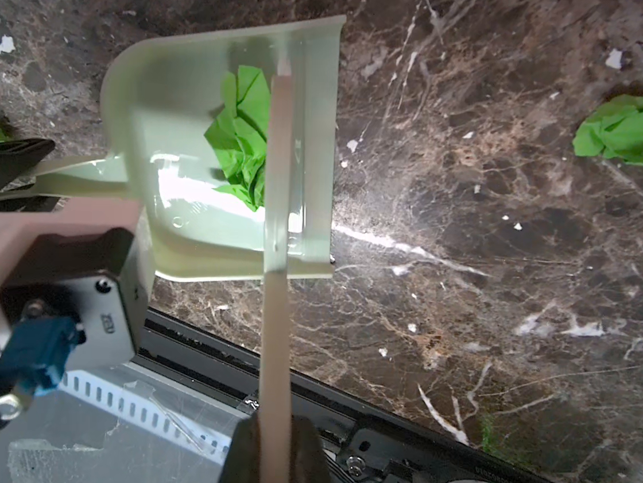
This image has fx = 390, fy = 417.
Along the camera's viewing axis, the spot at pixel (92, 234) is 10.8 centimetres out.
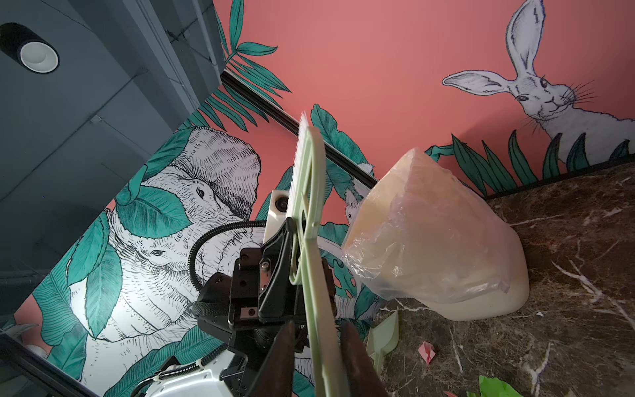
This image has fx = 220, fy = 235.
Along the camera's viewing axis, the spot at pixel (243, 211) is 80.3 centimetres out.
